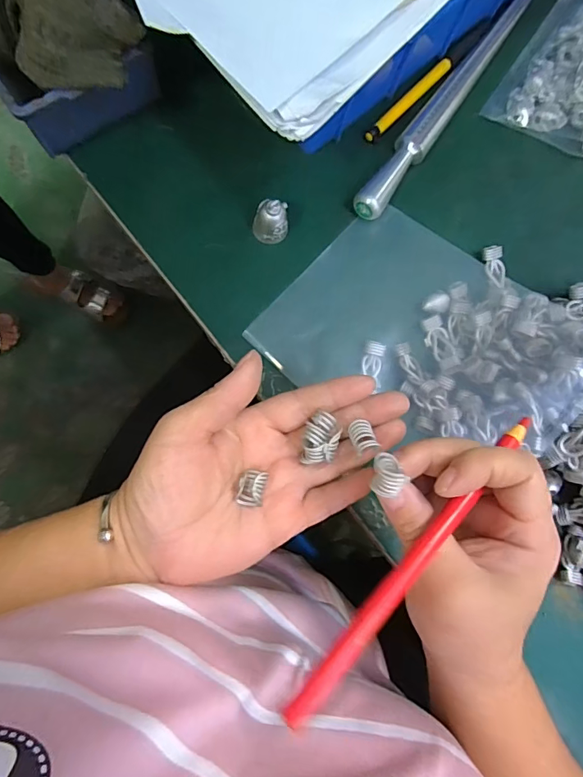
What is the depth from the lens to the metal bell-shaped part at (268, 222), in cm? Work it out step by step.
Opposite edges: (270, 199), (270, 245)
Real size parallel to the image plane ~ 3.1 cm
Size in pixels = 245 - 199 = 46 px
Focal length ~ 450 px
Depth = focal length * real size / size in pixels = 450 * 3.1 / 46 = 30.3 cm
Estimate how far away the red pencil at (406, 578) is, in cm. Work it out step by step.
Opposite edges: (523, 419), (288, 725)
Real size parallel to the image plane ~ 16.7 cm
Size in pixels = sqrt((523 - 288)**2 + (725 - 419)**2) = 386 px
Depth = focal length * real size / size in pixels = 450 * 16.7 / 386 = 19.5 cm
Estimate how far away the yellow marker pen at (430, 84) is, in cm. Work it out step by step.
Opposite edges: (367, 142), (490, 20)
Real size parallel to the image plane ~ 13.7 cm
Size in pixels = sqrt((490 - 367)**2 + (142 - 20)**2) = 173 px
Depth = focal length * real size / size in pixels = 450 * 13.7 / 173 = 35.6 cm
